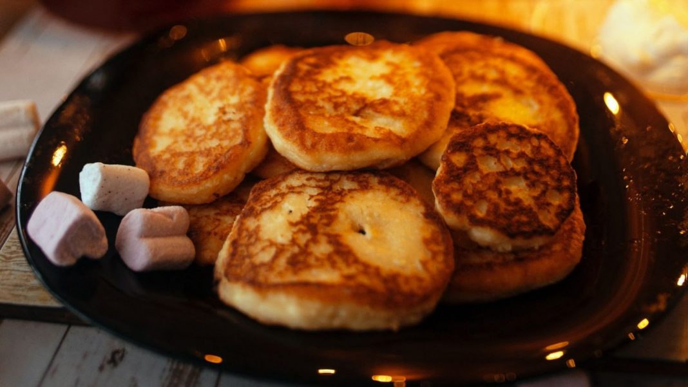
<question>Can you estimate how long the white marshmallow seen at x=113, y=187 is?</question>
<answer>2.5 centimetres</answer>
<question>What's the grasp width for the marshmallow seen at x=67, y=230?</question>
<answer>2.7 centimetres</answer>
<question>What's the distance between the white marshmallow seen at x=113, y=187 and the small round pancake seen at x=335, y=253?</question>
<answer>8.5 centimetres</answer>
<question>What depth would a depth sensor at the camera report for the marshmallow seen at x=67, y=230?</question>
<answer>24.7 centimetres</answer>
